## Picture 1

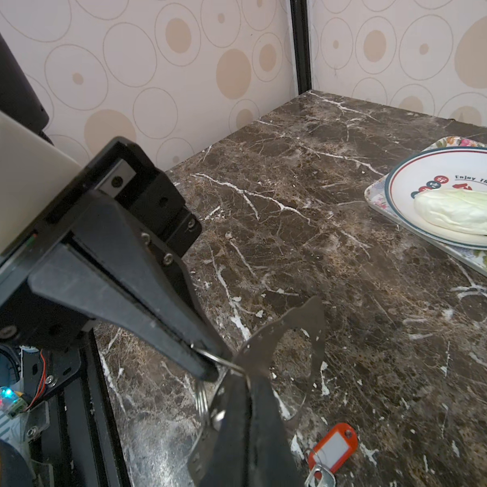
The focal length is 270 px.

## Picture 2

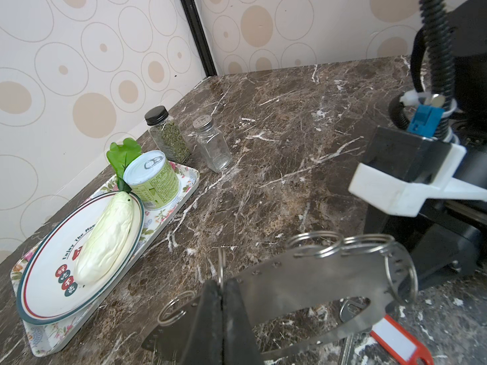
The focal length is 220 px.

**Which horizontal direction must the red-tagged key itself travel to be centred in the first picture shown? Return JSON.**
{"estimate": "left"}

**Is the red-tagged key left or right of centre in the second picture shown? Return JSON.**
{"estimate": "right"}

